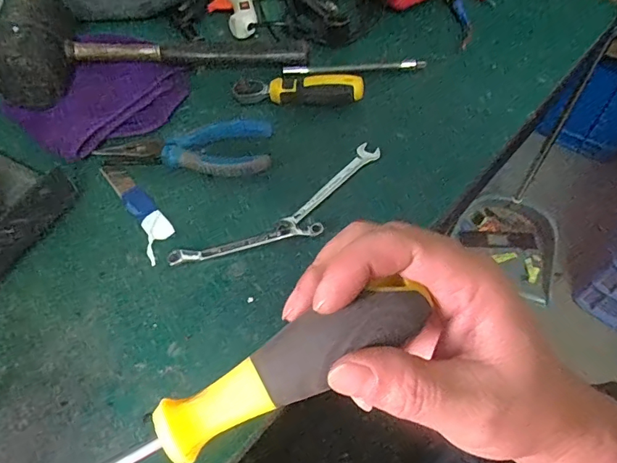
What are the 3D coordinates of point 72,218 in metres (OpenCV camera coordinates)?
(-0.197, -0.011, 0.386)

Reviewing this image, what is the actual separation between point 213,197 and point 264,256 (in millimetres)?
76

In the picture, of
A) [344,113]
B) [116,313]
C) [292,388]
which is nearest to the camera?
[292,388]

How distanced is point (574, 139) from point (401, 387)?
173.3cm

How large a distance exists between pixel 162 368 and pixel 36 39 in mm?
318

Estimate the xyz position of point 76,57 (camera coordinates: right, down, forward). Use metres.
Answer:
(-0.222, -0.166, 0.442)

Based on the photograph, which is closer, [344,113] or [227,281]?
[227,281]

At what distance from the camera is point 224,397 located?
166 mm

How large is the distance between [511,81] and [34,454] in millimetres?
491

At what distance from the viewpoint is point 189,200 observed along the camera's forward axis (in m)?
0.396

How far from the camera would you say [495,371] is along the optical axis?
0.550ft

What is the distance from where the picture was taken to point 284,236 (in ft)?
1.191

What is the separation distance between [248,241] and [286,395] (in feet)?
0.689

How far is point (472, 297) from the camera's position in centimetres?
17.4

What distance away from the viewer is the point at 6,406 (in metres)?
0.313

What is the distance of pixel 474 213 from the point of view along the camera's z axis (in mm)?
1391

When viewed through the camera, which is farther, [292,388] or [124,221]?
[124,221]

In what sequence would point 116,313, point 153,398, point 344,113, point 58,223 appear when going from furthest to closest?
point 344,113 > point 58,223 > point 116,313 > point 153,398

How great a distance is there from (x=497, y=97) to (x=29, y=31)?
0.434 meters

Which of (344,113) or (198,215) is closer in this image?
(198,215)

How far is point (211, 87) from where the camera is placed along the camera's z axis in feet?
1.520

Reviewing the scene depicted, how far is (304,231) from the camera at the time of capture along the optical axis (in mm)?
369

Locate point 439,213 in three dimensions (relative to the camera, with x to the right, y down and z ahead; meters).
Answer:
(0.109, -0.015, 0.391)
